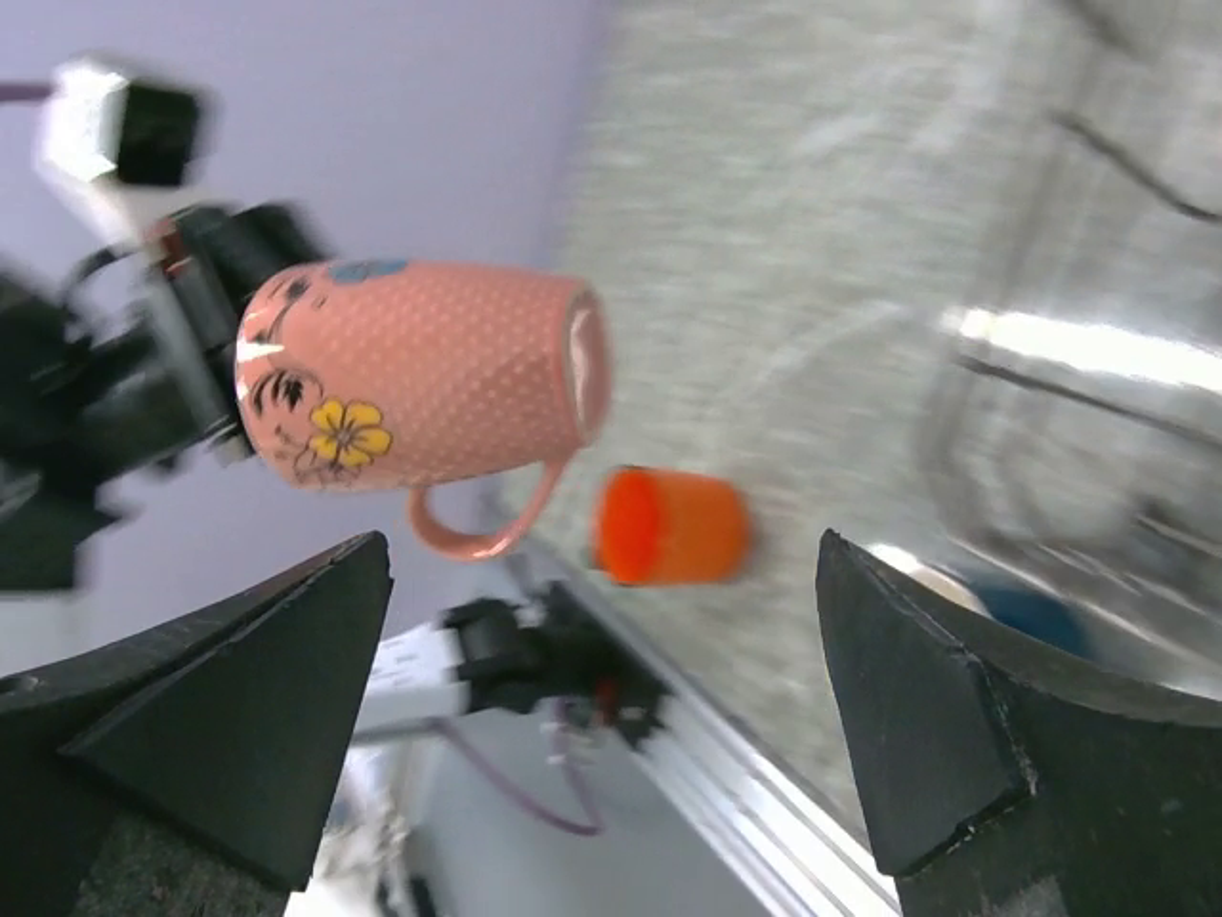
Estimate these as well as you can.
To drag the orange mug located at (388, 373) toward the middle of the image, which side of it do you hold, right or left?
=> Right.
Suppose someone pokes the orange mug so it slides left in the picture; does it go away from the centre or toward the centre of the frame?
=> Away from the centre.
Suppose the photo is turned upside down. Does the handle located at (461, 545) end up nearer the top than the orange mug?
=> Yes.
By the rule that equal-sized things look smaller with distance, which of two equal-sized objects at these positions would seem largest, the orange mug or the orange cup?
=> The orange mug.
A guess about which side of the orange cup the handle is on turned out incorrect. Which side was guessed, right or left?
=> Right.
